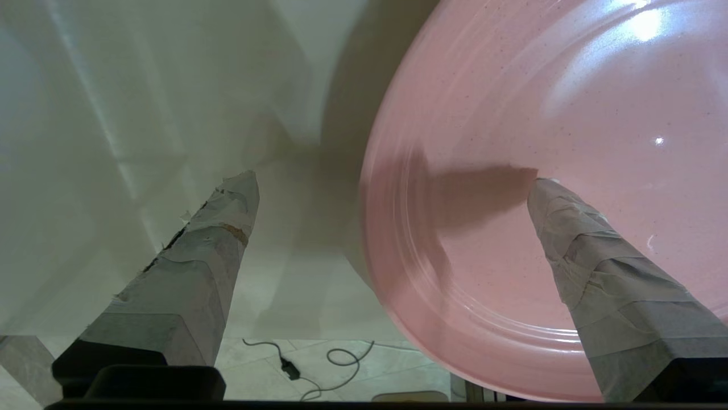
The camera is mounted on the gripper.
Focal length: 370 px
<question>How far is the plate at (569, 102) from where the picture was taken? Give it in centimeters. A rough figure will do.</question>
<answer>12 cm</answer>
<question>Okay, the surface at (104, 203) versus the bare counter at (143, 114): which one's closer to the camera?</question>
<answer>the bare counter at (143, 114)</answer>
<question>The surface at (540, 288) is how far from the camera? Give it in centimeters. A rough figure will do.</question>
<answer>16 cm</answer>
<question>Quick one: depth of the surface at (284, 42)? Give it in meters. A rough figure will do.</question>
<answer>0.11 m</answer>
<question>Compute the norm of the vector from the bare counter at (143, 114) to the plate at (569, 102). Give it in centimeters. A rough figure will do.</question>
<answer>14 cm</answer>
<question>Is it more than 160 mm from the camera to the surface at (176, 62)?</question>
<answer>nope</answer>
